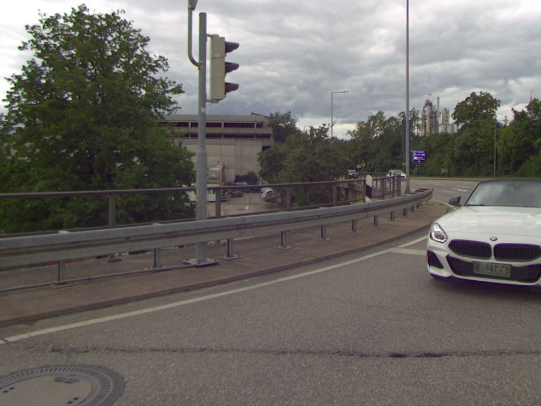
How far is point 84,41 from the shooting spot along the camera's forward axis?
64.8 feet

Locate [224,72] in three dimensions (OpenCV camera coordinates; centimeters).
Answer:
(-68, -184, 746)

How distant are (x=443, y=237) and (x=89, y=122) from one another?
15747mm

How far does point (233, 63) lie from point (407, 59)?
21443 millimetres

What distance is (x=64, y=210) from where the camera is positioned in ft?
59.1

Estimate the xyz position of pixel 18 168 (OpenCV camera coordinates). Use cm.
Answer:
(-983, -132, 2016)

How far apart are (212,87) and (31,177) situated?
1469cm

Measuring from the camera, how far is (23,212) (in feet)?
63.0

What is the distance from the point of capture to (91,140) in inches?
764

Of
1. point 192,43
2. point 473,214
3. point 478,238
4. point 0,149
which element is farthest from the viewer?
point 0,149

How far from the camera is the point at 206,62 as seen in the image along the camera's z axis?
7397 millimetres

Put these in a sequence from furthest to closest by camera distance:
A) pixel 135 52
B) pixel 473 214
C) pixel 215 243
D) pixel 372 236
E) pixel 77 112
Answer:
1. pixel 135 52
2. pixel 77 112
3. pixel 372 236
4. pixel 215 243
5. pixel 473 214

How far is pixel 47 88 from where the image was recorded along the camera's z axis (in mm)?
22486

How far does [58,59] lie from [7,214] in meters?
6.81

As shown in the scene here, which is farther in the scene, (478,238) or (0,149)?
(0,149)

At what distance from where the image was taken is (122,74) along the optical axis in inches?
926

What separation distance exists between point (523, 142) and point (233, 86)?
65137 millimetres

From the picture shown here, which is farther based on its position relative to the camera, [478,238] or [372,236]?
[372,236]

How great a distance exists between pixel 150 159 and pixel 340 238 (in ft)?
46.8

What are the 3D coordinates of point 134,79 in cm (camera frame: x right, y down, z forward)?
(-566, -495, 2127)

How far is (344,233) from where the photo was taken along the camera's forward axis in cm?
1064

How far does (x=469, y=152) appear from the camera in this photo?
256ft

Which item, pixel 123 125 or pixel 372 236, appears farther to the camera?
pixel 123 125
